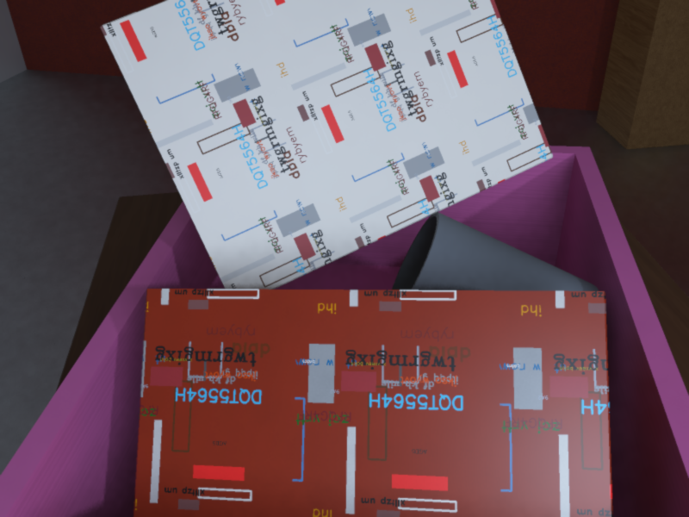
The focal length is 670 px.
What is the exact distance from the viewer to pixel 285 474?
1.027ft

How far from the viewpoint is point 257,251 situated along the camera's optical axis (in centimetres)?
39.7

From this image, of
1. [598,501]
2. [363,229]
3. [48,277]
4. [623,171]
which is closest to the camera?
[598,501]

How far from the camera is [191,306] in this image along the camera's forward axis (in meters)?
0.331

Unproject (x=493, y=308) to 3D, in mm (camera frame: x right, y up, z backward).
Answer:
(69, -23, -309)

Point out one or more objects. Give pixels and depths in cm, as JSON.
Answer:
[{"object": "box", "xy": [324, 120], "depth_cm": 39.8}]

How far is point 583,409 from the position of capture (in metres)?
0.297

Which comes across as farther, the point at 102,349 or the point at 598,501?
the point at 102,349

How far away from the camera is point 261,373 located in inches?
12.64

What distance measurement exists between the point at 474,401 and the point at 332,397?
0.066m

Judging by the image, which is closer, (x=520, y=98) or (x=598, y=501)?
(x=598, y=501)

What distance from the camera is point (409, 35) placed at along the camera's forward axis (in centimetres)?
40.4

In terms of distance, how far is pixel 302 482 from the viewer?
31.1cm

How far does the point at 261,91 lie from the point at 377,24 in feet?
0.265

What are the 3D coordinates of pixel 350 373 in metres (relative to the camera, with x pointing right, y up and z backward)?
(0.003, -0.054, -0.315)

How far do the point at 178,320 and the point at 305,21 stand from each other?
0.619 ft

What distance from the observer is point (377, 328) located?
0.316 m

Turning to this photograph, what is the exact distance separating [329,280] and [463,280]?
0.226m
